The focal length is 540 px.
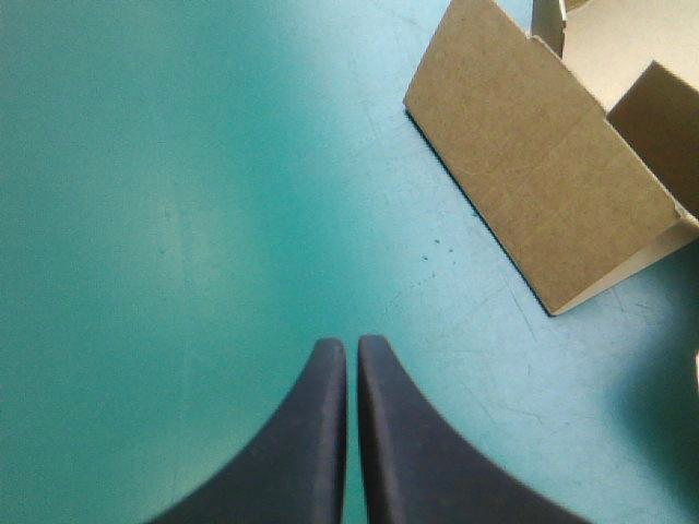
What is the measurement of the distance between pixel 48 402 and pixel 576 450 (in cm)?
31.9

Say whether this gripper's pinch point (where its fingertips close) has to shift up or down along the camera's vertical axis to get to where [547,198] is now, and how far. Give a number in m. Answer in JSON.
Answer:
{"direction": "up", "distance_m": 0.052}

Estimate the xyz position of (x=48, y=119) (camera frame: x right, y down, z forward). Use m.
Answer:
(-0.244, -0.096, 0.450)

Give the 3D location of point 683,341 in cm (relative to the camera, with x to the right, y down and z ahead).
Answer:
(18.6, 5.8, 30.0)

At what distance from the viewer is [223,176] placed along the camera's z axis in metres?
0.397

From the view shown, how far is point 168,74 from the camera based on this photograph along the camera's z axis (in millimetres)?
447

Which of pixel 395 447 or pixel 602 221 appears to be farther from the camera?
pixel 602 221

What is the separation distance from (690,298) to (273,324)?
0.244 meters

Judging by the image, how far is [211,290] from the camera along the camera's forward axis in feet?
1.187

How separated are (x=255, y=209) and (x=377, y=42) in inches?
6.47

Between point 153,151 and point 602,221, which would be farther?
point 153,151

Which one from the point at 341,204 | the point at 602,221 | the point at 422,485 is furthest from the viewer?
the point at 341,204

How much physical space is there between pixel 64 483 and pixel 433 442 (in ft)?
1.089

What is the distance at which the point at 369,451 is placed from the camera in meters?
0.090

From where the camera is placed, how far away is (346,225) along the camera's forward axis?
0.363 metres

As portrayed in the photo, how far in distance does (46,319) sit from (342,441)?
34.7cm

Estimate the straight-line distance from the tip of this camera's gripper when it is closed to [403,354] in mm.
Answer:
212

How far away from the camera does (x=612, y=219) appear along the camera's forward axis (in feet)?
0.854

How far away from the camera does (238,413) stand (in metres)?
0.329

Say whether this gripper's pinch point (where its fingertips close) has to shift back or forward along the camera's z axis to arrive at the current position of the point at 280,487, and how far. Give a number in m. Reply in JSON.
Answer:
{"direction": "back", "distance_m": 0.055}

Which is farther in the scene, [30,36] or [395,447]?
[30,36]

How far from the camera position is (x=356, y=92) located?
0.405 meters

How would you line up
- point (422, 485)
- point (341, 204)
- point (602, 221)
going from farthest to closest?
point (341, 204), point (602, 221), point (422, 485)

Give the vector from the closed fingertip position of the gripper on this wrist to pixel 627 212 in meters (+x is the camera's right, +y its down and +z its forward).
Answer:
(0.129, -0.042, 0.132)

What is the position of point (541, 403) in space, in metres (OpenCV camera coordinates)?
(0.109, 0.094, 0.302)

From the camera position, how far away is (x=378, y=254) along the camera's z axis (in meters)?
0.351

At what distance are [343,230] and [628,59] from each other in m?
0.219
